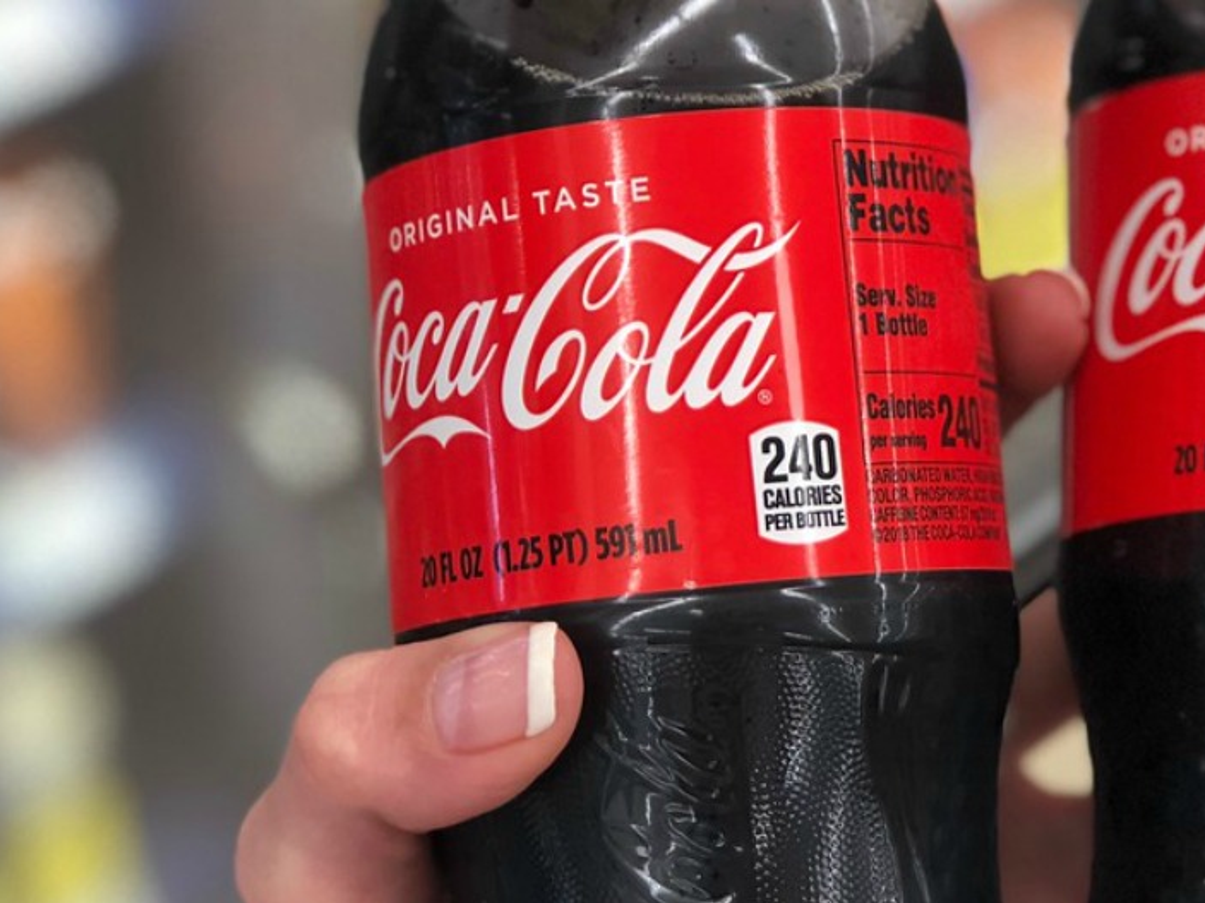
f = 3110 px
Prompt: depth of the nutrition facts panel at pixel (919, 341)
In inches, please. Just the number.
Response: 14.2

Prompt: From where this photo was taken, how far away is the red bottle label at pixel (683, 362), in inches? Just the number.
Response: 13.8

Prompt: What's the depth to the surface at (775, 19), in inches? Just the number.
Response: 14.2

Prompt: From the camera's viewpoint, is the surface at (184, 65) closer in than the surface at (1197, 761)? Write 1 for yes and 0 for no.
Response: 0

